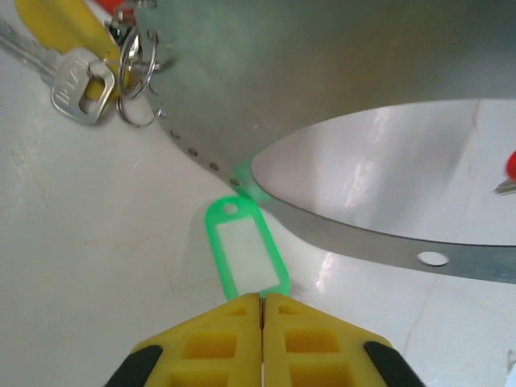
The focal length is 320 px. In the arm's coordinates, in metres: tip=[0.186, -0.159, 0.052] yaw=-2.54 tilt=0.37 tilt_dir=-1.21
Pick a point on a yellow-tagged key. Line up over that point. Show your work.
Yellow-tagged key: pixel (63, 24)
Spot straight below the gripper: (255, 269)
Error right in the image ≈ -0.067 m
Error up in the image ≈ 0.095 m
Image right, in the arm's axes = (cos(yaw), sin(yaw)) = (cos(-2.54), sin(-2.54)) = (-0.824, -0.566)
Image up, in the arm's axes = (-sin(yaw), cos(yaw)) = (0.566, -0.824)
Move = error right × image right + error up × image up = -0.067 × (-0.824, -0.566) + 0.095 × (0.566, -0.824) = (0.109, -0.040) m
Target = tip + move = (0.186, -0.159) + (0.109, -0.040) = (0.295, -0.199) m
Length of the move = √(0.109² + (-0.040)²) = 0.116 m
Lined up already (within 0.02 m)? 0.116 ≥ 0.02, so no
